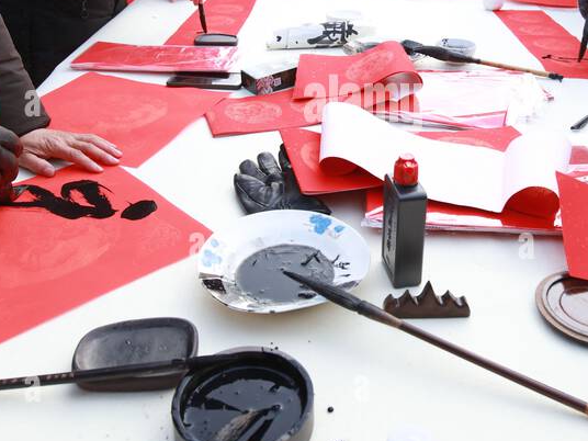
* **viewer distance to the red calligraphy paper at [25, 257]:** 94cm
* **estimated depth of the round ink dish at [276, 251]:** 92cm
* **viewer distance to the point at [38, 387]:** 76cm
